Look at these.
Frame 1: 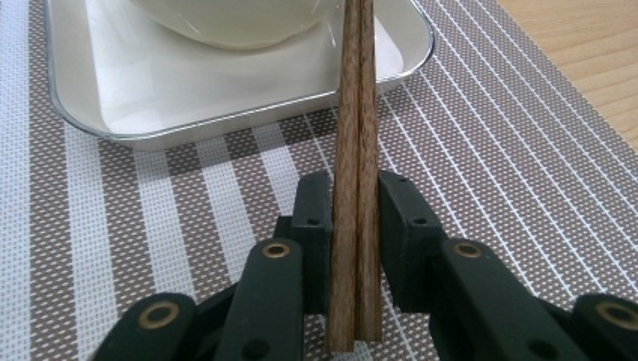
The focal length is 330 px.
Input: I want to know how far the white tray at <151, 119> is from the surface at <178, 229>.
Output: 48 millimetres
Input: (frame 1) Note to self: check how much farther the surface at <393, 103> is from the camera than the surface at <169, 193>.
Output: 31 millimetres
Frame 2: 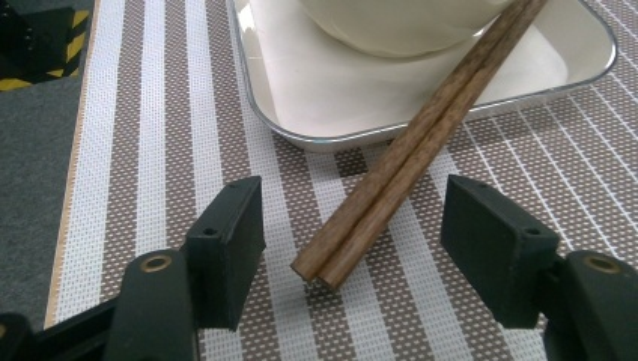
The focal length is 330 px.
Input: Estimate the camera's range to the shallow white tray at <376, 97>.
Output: 144 millimetres
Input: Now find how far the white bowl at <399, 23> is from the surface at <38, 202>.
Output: 1023 millimetres
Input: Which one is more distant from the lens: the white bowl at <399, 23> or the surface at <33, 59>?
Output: the surface at <33, 59>
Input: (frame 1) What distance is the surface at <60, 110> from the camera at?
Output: 106 millimetres
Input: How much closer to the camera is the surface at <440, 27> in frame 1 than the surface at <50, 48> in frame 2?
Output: 872 millimetres
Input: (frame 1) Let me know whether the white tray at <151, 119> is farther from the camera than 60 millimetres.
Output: yes
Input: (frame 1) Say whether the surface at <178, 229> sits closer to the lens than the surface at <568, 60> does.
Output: yes
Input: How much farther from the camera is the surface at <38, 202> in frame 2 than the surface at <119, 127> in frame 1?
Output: 691 millimetres
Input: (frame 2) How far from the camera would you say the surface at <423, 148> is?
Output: 111 millimetres
